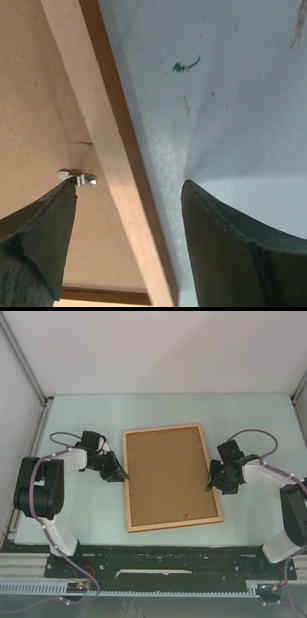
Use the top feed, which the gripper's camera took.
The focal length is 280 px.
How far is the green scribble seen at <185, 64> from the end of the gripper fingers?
About 2.7 inches.
